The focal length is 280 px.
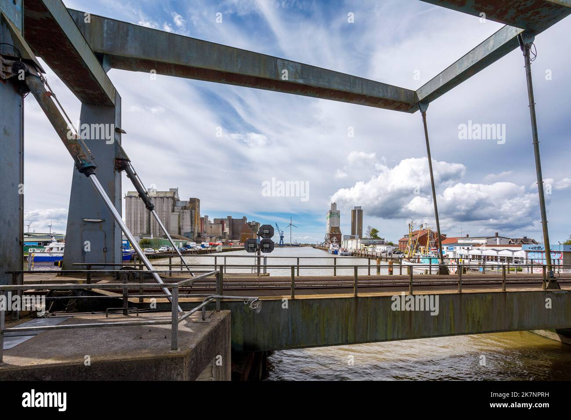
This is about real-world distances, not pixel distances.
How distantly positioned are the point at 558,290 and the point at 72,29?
16482 mm

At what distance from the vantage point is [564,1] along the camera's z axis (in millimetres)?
9133

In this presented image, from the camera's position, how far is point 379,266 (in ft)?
34.0

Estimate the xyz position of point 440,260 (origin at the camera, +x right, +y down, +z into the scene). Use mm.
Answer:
(8739, 2839, 16078)

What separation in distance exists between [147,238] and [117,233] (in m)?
76.5

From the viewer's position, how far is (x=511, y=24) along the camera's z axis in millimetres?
10180

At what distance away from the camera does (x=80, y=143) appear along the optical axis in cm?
686

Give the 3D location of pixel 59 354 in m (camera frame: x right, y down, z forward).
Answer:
(-2.81, 1.80, 3.55)

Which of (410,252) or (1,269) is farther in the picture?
(410,252)

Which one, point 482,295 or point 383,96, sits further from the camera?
point 383,96

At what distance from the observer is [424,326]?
7488mm

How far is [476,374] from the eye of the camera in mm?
10859

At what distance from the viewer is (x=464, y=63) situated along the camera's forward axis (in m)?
12.7

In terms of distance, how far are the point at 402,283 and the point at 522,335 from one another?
11079 mm

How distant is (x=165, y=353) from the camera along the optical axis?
3588 millimetres

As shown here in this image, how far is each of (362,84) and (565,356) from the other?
1502 centimetres

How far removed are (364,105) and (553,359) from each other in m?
14.0

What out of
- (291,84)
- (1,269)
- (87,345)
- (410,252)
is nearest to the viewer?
(87,345)

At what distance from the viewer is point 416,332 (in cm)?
740
